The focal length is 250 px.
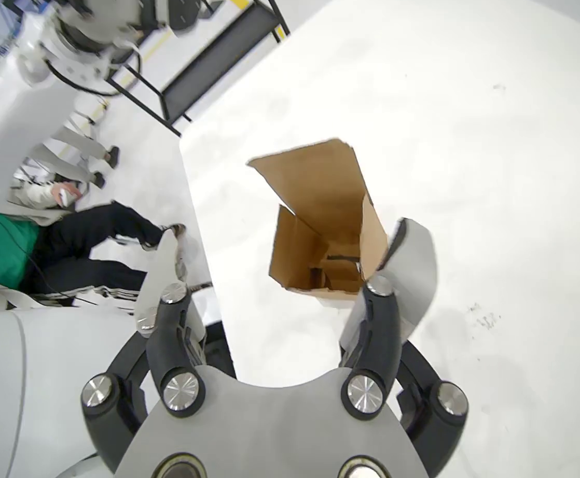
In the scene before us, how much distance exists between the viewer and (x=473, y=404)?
223 millimetres

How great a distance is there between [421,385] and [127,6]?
38.0cm

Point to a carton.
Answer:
[319,225]

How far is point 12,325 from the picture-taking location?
0.255 meters

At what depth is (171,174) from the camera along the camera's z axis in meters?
1.789

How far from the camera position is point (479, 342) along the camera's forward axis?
0.234 m

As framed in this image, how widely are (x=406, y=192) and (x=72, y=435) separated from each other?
45.1cm

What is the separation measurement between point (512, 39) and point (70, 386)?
2.226ft

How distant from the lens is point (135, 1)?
0.743 feet

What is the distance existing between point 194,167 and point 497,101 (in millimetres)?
522

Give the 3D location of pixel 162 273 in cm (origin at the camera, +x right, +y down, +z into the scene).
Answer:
(-5.2, 1.5, 9.8)

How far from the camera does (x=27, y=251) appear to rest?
819 mm

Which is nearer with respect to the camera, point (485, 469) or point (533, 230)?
point (485, 469)

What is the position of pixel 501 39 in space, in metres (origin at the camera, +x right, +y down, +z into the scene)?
(0.280, -0.262, 0.299)

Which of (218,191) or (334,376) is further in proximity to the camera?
(218,191)

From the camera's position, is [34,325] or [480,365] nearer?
[480,365]

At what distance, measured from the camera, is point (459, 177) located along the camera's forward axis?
282mm

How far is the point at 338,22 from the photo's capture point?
44.8cm
